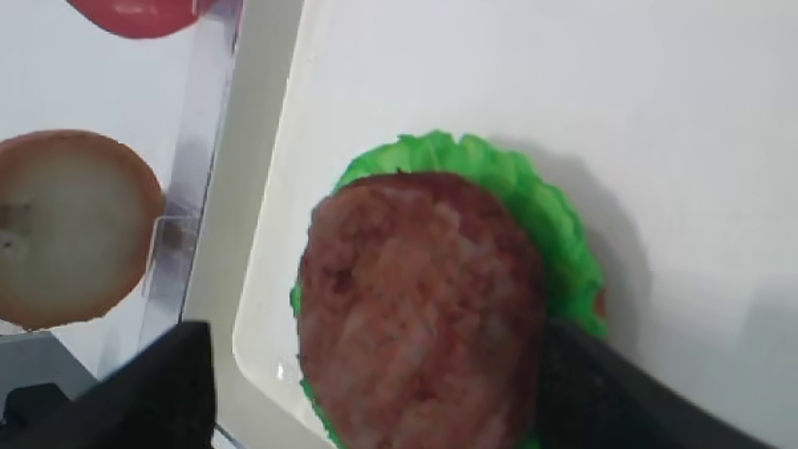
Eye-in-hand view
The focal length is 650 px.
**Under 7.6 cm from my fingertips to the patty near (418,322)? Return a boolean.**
true

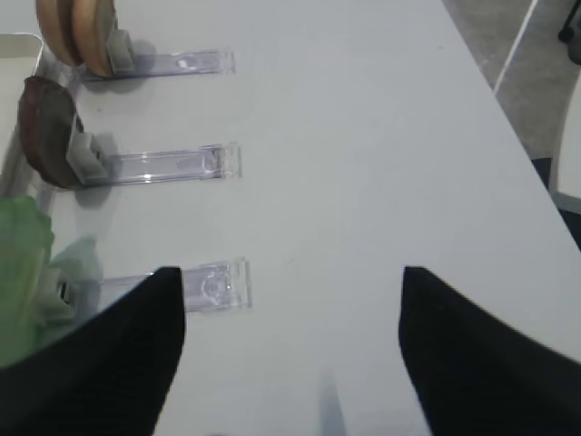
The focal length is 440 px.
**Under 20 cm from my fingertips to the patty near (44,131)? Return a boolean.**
false

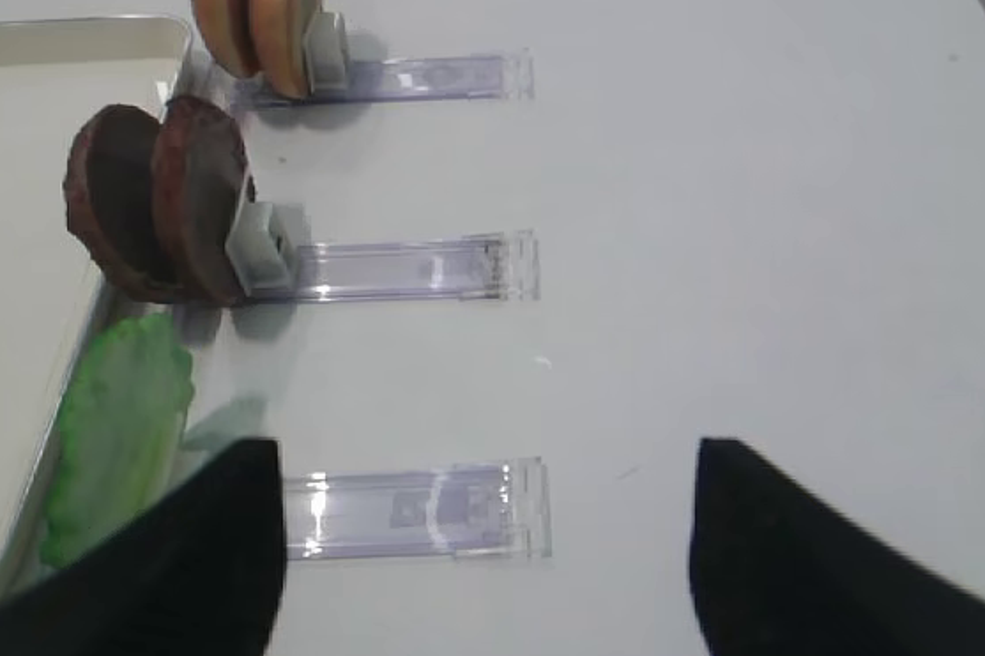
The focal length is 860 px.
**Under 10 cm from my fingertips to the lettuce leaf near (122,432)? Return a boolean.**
false

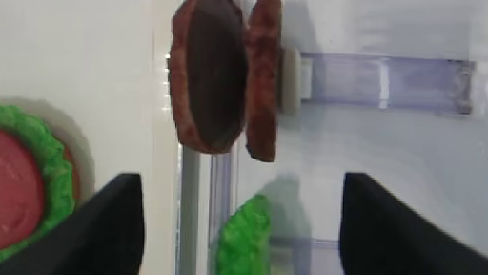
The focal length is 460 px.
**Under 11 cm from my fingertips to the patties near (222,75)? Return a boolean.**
false

